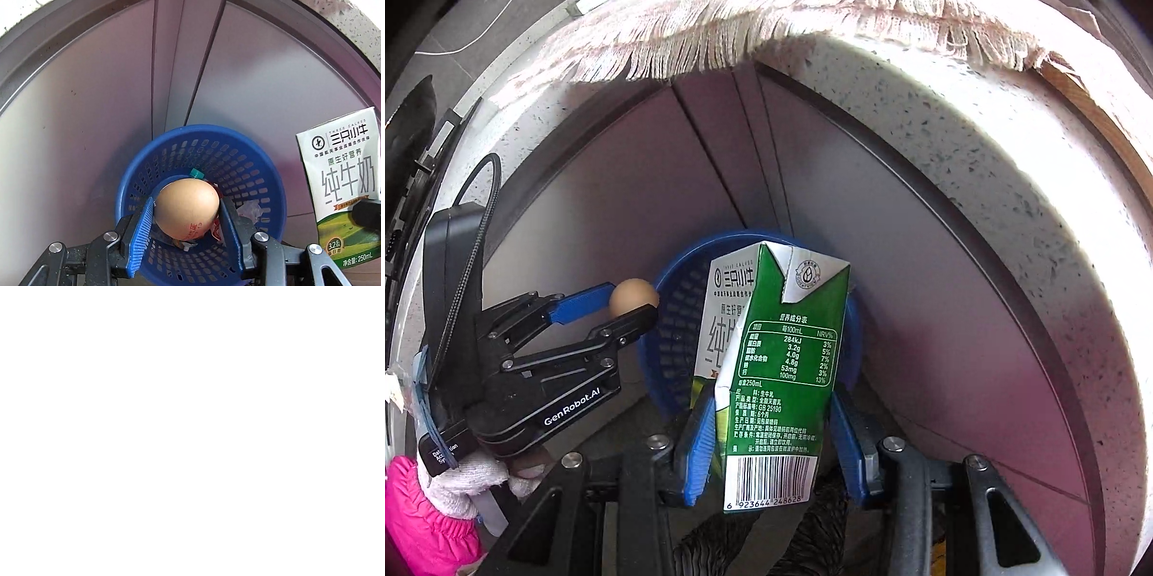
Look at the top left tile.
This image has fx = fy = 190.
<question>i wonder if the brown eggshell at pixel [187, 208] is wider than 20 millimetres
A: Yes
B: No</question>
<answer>A</answer>
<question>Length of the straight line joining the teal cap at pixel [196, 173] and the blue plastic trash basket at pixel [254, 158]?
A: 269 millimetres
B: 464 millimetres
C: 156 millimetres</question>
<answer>C</answer>
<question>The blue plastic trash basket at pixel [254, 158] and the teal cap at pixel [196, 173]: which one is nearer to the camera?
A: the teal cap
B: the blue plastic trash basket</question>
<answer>B</answer>
